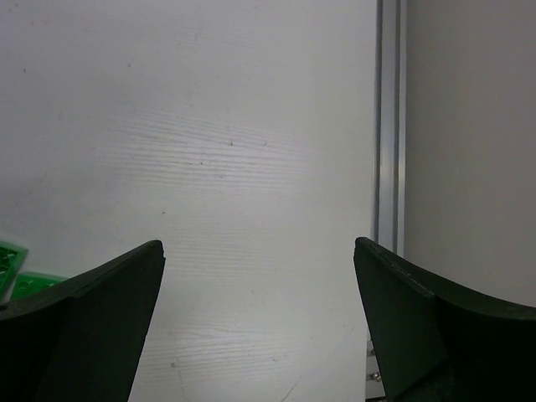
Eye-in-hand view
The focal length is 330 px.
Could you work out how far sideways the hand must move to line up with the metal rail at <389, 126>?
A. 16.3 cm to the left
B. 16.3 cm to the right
B
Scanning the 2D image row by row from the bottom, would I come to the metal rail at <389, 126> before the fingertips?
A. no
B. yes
A
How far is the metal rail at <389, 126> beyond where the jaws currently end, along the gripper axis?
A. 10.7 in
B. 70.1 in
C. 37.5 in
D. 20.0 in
A
